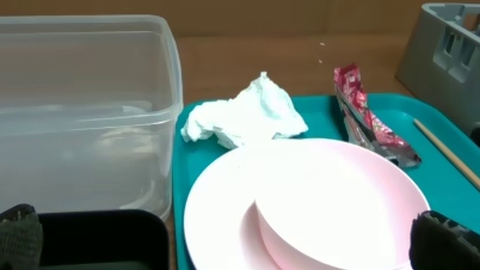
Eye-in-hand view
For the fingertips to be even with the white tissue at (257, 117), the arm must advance 27.1cm.
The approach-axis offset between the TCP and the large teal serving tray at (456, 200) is 19.1cm.
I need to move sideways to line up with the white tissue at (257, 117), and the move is 2.9cm right.
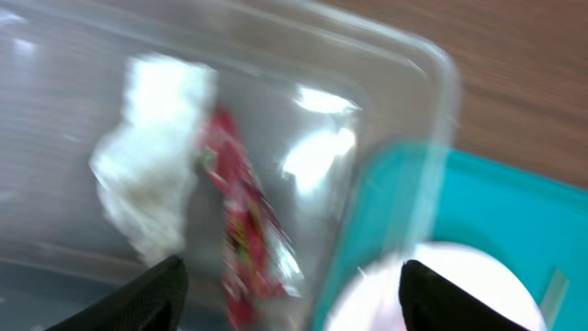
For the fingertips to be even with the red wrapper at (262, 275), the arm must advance 7.7cm.
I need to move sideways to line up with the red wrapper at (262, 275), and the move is 2.2cm left.
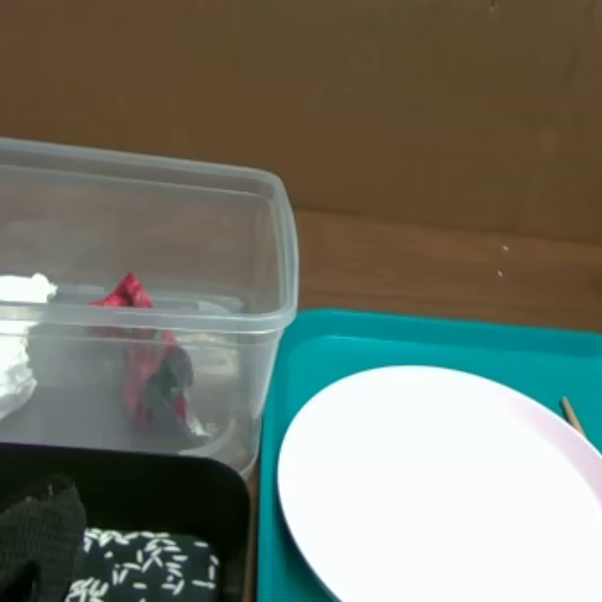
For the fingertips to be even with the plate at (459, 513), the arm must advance 14.9cm.
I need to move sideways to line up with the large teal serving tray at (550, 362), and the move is 14.3cm right.
